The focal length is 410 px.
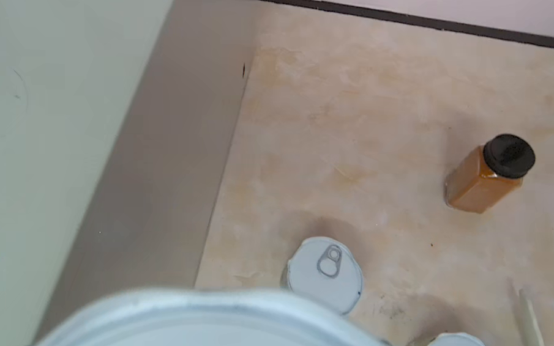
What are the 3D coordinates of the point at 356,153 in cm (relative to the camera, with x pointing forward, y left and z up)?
(57.0, -9.9, 2.7)

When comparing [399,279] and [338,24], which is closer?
[399,279]

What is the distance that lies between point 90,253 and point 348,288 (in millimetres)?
324

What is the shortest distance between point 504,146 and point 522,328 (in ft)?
0.600

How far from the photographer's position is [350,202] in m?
0.541

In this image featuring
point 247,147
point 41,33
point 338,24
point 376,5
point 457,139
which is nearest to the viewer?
point 41,33

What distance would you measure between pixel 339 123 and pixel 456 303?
238mm

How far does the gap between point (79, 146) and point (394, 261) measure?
1.416 ft

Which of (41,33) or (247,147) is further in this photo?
(247,147)

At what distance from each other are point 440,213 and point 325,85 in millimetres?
214

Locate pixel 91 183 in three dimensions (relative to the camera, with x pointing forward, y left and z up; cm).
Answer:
(14.8, 7.1, -0.4)

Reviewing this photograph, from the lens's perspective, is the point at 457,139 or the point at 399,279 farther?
the point at 457,139

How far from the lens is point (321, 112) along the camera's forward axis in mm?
591

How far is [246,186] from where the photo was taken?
53.3 cm

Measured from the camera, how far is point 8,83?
0.528 feet

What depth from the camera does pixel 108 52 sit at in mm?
173

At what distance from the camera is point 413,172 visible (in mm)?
567

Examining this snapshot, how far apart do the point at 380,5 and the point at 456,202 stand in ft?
1.109

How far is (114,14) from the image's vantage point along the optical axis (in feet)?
0.595

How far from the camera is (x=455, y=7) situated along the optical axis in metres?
0.692

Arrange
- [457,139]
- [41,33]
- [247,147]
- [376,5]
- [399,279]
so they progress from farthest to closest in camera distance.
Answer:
[376,5] → [457,139] → [247,147] → [399,279] → [41,33]

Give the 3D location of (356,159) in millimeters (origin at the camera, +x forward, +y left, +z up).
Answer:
(566, -98, 20)

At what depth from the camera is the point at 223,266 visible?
1.611ft
